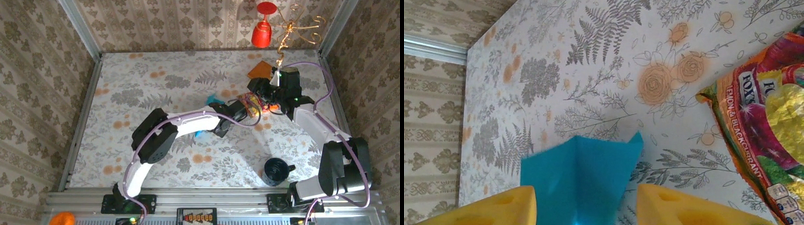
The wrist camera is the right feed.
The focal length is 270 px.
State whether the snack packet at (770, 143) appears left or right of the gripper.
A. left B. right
B.
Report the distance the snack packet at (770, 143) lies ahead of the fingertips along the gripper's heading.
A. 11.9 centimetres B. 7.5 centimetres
B.
